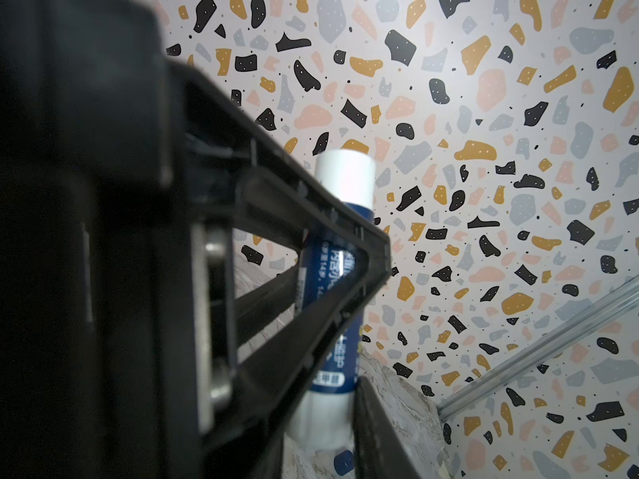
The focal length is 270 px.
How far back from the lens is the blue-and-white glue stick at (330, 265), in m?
0.088 m or so.
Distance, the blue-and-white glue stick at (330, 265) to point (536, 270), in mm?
Roughly 685 mm in a straight line.
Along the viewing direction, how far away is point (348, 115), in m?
0.518 m, roughly.
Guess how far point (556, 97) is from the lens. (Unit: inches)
It's about 18.5 in away.
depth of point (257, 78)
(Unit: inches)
Roughly 20.1 in.
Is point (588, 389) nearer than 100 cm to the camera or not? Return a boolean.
True
